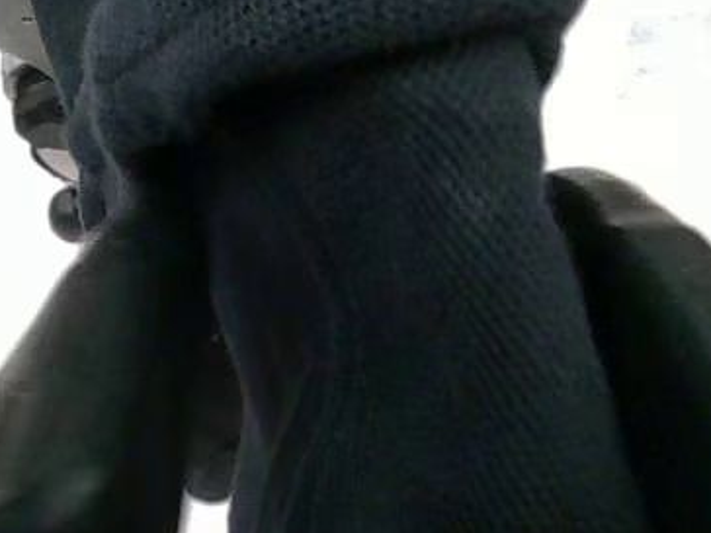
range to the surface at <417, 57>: 2.5 in
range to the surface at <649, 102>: 35.2 in
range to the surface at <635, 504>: 2.6 in
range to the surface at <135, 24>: 2.8 in
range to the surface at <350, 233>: 2.7 in
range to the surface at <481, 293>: 2.6 in
